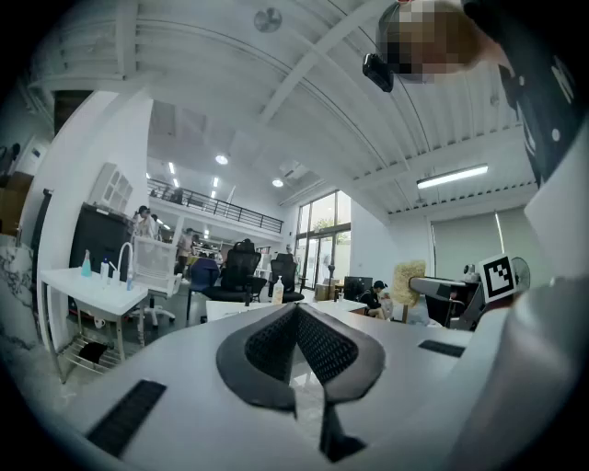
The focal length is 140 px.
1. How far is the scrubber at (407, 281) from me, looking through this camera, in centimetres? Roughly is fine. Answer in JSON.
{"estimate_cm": 22}
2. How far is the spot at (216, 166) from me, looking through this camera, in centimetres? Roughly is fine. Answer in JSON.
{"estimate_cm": 553}
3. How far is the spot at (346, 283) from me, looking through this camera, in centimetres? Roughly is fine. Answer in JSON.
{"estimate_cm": 326}
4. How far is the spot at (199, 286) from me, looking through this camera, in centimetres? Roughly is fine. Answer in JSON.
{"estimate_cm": 159}
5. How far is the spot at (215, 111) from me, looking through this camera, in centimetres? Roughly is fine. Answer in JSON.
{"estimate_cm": 110}
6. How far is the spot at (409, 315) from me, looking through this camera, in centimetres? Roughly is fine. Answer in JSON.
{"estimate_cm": 225}
